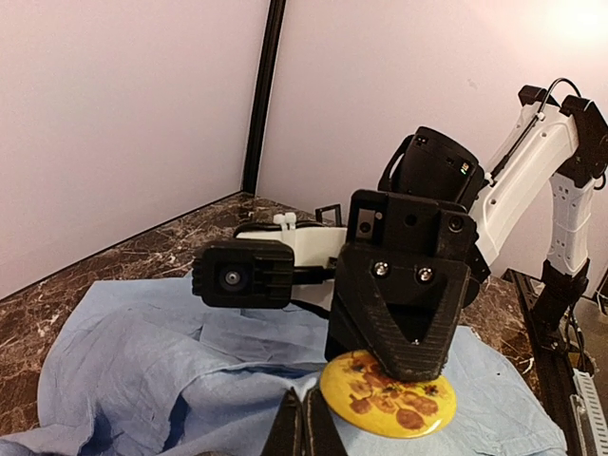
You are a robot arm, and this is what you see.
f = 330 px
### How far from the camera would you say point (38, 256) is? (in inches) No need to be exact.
15 in

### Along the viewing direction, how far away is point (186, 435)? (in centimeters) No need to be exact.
21 cm

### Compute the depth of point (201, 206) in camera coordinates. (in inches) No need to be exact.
30 in

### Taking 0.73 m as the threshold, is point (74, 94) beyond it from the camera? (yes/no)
No

